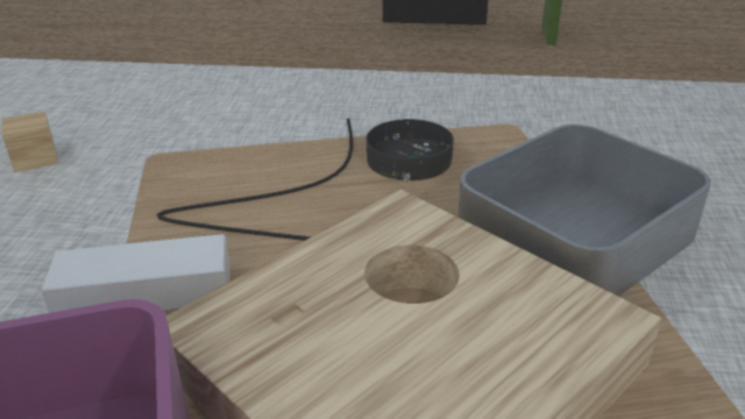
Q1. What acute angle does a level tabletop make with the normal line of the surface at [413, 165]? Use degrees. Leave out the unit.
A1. 1

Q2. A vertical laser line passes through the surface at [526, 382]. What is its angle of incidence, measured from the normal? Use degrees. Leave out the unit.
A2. 0

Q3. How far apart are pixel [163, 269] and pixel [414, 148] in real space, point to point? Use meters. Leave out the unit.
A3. 0.256

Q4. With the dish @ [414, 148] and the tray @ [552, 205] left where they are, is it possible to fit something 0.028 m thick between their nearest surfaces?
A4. yes

